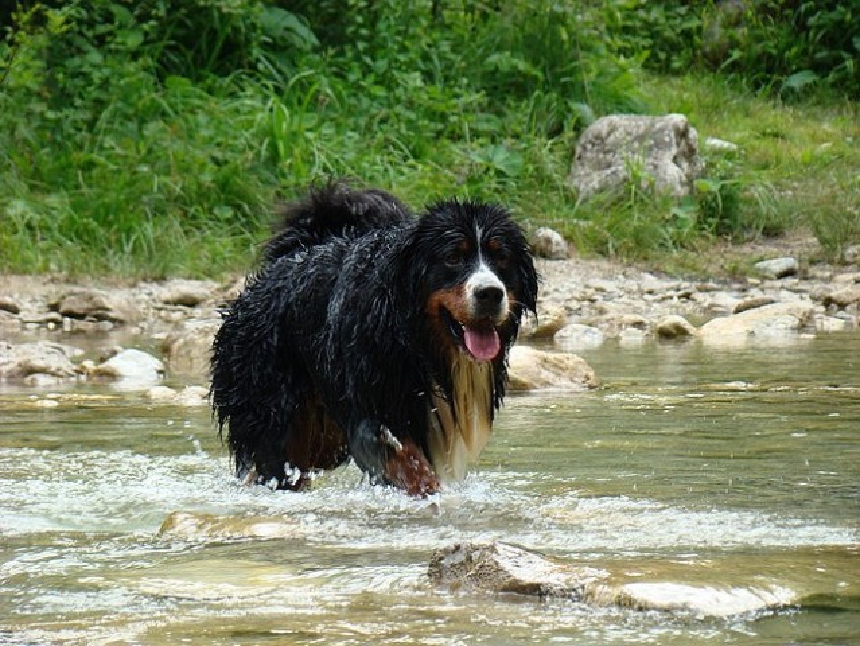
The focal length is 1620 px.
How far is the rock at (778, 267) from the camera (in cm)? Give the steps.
Edges: (756, 270), (798, 263)
True size ≈ 34.6 cm
Size in pixels = √((798 − 756)² + (270 − 263)²) = 43 px
Distance from the camera = focal length × true size ÷ size in pixels = 1620 × 34.6 ÷ 43 = 1303.5 cm
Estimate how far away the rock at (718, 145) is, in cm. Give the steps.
Edges: (703, 142), (739, 148)
True size ≈ 35.0 cm
Size in pixels = √((739 − 703)² + (148 − 142)²) = 36 px
Distance from the camera = focal length × true size ÷ size in pixels = 1620 × 35.0 ÷ 36 = 1575.0 cm
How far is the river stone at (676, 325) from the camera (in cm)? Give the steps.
Edges: (655, 334), (697, 329)
True size ≈ 27.3 cm
Size in pixels = √((697 − 655)² + (334 − 329)²) = 42 px
Distance from the camera = focal length × true size ÷ size in pixels = 1620 × 27.3 ÷ 42 = 1053.0 cm
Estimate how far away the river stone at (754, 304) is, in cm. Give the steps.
Edges: (732, 311), (775, 299)
True size ≈ 31.8 cm
Size in pixels = √((775 − 732)² + (311 − 299)²) = 45 px
Distance from the camera = focal length × true size ÷ size in pixels = 1620 × 31.8 ÷ 45 = 1144.8 cm
